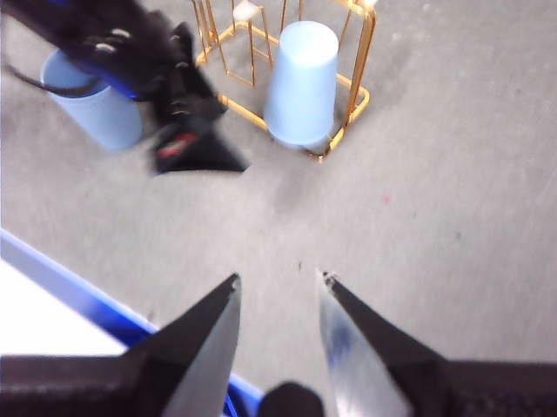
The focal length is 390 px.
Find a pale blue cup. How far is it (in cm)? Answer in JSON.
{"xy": [298, 113], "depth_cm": 41.1}
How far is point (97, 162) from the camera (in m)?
0.477
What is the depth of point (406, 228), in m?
0.455
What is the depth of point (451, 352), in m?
0.400
